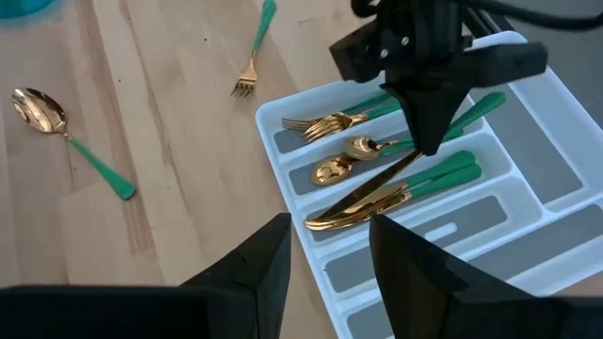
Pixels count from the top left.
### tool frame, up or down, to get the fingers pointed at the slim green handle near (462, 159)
To aim directly at the slim green handle near (462, 159), the end effector must shift, in its own frame, down.

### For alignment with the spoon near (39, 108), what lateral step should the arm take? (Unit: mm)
Measured left/right from the fingertips, the spoon near (39, 108) sits 343 millimeters left.

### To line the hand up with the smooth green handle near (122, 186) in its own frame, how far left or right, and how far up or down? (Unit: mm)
To line the gripper up with the smooth green handle near (122, 186) in its own frame, it should move 228 millimeters left and 90 millimeters down.

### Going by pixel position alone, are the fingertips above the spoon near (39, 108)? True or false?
False.

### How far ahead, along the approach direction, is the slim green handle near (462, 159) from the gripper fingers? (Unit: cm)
The fingertips would come level with the slim green handle near (462, 159) after a forward move of 26.6 centimeters.

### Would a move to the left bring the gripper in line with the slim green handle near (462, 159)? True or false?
False

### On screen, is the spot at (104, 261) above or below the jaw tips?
The spot at (104, 261) appears below the jaw tips in the frame.

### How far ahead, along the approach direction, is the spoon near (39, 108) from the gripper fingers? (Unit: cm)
The fingertips would come level with the spoon near (39, 108) after a forward move of 28.6 centimeters.

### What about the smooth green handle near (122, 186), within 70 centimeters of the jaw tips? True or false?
True

